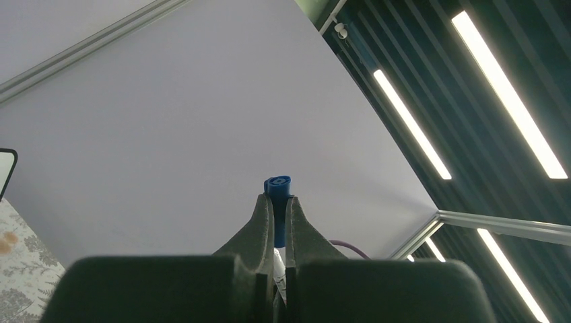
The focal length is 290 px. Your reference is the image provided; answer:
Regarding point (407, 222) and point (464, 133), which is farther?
point (464, 133)

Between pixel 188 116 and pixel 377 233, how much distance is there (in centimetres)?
69.3

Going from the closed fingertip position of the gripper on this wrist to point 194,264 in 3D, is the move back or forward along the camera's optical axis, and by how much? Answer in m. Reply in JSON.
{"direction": "back", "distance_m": 0.116}

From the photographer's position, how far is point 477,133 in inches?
93.66

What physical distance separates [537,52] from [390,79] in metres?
1.14

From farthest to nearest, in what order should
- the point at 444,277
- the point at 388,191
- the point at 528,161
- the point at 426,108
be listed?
the point at 426,108 → the point at 528,161 → the point at 388,191 → the point at 444,277

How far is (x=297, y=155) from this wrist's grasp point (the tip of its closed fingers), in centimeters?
74.9

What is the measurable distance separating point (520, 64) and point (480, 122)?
1.815ft

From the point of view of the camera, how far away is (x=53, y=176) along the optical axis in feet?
2.44

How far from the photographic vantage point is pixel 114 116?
787 mm

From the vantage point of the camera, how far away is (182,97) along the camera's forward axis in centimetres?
83.0

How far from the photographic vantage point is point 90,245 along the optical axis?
75.2 cm

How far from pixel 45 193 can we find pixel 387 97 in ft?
9.14

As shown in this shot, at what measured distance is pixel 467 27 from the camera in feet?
5.67

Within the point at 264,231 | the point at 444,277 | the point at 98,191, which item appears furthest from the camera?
the point at 98,191

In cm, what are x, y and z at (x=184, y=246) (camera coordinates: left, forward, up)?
(28.8, 80.7, -23.0)

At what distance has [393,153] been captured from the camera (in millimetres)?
969

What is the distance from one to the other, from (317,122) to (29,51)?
0.76 m

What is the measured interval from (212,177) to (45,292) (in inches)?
17.12

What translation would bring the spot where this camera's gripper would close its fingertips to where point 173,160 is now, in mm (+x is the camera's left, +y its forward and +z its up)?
(318, 665, 30)

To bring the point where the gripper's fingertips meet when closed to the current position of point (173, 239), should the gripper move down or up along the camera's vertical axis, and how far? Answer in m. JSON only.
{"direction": "down", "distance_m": 0.191}

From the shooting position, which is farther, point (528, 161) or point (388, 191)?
point (528, 161)

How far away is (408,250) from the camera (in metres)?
0.96

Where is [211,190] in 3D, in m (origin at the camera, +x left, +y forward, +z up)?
(0.218, 0.832, -0.075)

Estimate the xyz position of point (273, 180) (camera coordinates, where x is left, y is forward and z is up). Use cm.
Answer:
(0.7, 14.6, -0.8)

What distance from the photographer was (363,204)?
3.074 ft

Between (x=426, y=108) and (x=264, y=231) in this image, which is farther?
(x=426, y=108)
